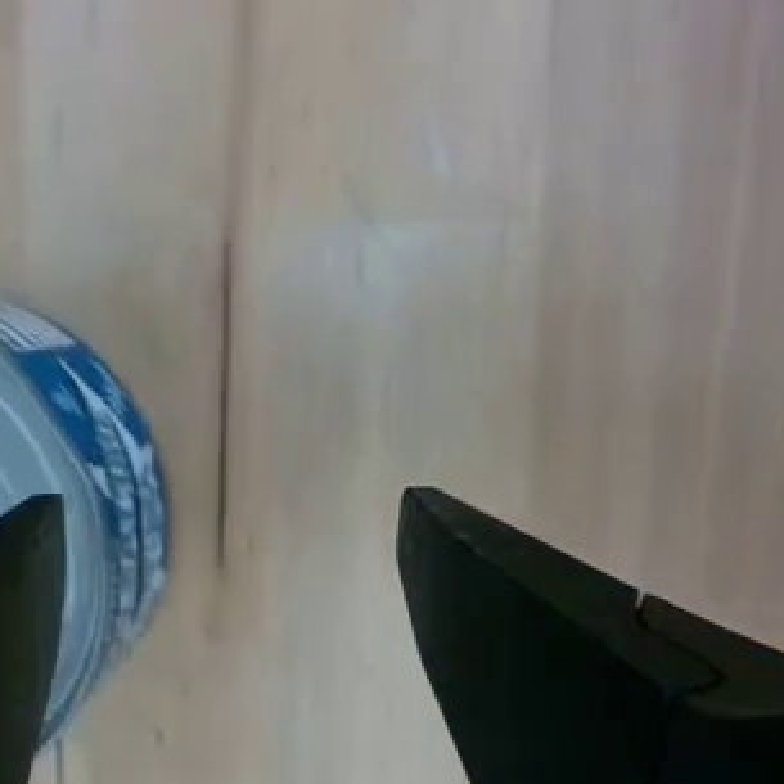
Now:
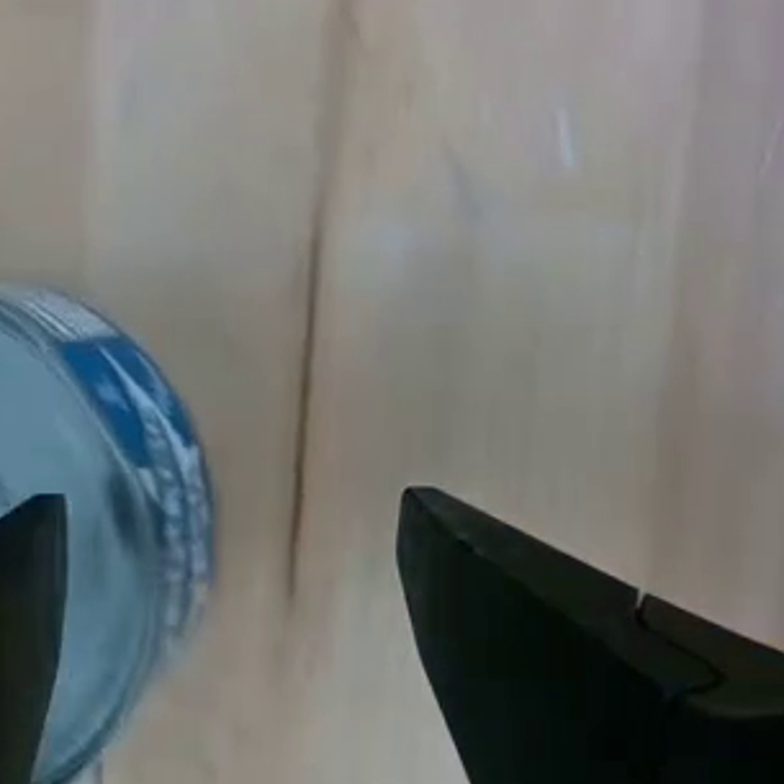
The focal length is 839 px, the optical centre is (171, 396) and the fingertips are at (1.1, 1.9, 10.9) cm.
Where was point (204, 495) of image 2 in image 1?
[157, 490]
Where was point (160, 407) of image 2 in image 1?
[114, 410]
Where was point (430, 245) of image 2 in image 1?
[329, 252]
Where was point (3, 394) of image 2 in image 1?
out of view
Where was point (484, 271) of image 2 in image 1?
[377, 274]
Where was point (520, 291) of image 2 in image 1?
[410, 292]
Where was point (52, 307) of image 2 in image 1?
[14, 322]
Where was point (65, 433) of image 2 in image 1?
[28, 437]
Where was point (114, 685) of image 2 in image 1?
[75, 666]
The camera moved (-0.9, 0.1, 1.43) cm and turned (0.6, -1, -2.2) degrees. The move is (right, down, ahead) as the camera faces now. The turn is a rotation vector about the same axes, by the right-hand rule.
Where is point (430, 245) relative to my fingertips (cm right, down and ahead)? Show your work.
In image 1: (329, 252)
Lens distortion: small
Corrected for the turn = (329, 252) rotated by (-0.6, 1, 2.2) degrees = (349, 267)
Shift in x = 349 - 430 = -81 px
Pixels from centre = 349 - 171 = 178 px
Depth = (focal length * move right - pixels from centre * move ahead) / shift = (839 * (-0.9) - 178 * 1.43) / (-81) = (-755.1 - 254.54) / (-81) = -1009.64 / (-81) = 12.5 cm
Right of the camera = (x - centre x) * depth / focal length = (430 - 171) * 12.5 / 839 = 3.9 cm
Down from the camera = (y - centre y) * depth / focal length = (245 - 396) * 12.5 / 839 = -2.2 cm
From the fingertips = (right, down, depth) - fingertips = (3.9, -2.2, 12.5) - (1.1, 1.9, 10.9) = (2.8, -4.1, 1.6) cm
Is that point where the fingertips would close? no
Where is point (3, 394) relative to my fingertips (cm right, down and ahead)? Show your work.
In image 1: out of view, so can't triangulate
Depth ~ 11.6 cm
Right of the camera = (x - centre x) * depth / focal length = (3 - 171) * 11.6 / 839 = -2.3 cm
Down from the camera = (y - centre y) * depth / focal length = (394 - 396) * 11.6 / 839 = 0.0 cm
From the fingertips = (right, down, depth) - fingertips = (-2.3, 0.0, 11.6) - (1.1, 1.9, 10.9) = (-3.4, -1.9, 0.7) cm
Is that point where the fingertips would close? maybe
